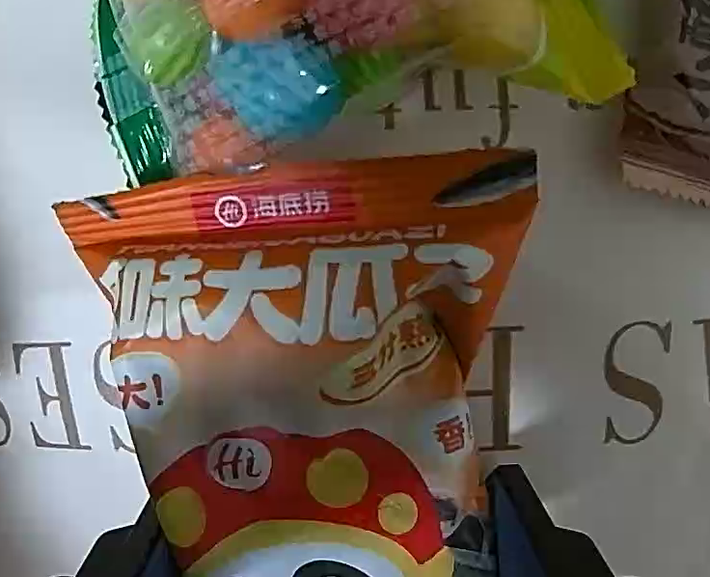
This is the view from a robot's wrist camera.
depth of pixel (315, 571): 86 mm
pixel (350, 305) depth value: 87 mm
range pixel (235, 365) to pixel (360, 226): 28 mm
